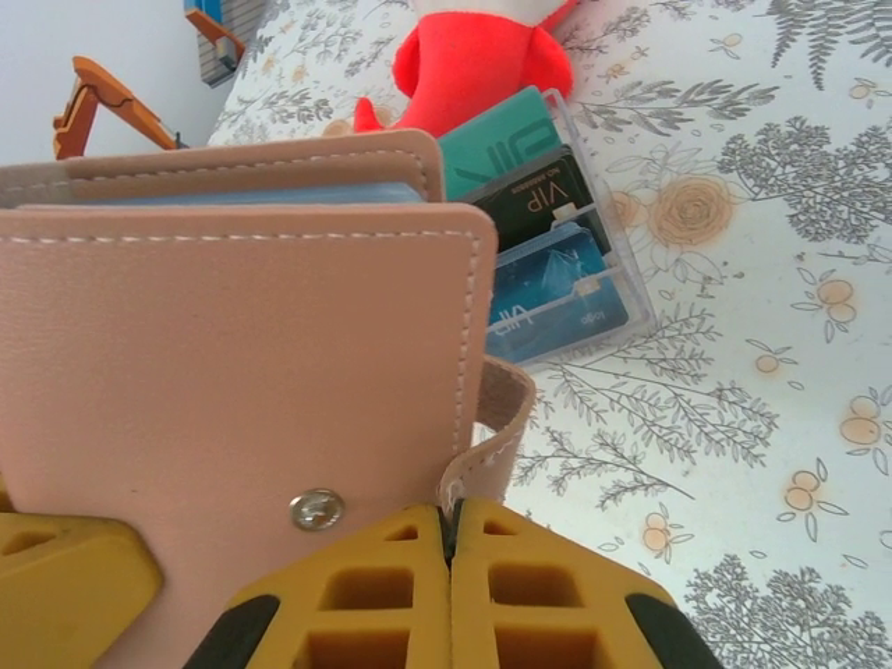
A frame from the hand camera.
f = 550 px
Q1. To get the red plush toy sliding away from the plain metal snap, which side of it do I hit, right or left, camera view?
A1. left

Q2. Someone told to hand over the left one of the plain metal snap and the red plush toy, as seen in this photo, gives the plain metal snap. Was that wrong?
A2. no

